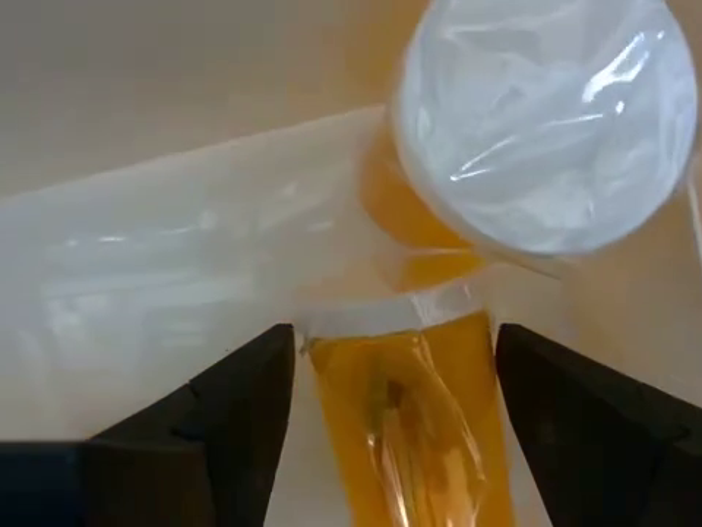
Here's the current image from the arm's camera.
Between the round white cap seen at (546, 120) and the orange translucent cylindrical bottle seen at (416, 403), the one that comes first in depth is the round white cap.
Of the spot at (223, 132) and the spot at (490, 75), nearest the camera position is the spot at (490, 75).
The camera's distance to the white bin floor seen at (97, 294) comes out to 12.2 centimetres.
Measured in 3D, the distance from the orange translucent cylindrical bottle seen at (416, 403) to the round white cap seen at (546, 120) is 6.2 centimetres.
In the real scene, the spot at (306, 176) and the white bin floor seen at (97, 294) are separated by 6.3 centimetres, point to point.
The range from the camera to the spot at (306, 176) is 12.8 centimetres.
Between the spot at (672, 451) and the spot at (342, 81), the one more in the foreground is the spot at (672, 451).
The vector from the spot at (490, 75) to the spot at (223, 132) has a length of 7.5 centimetres.
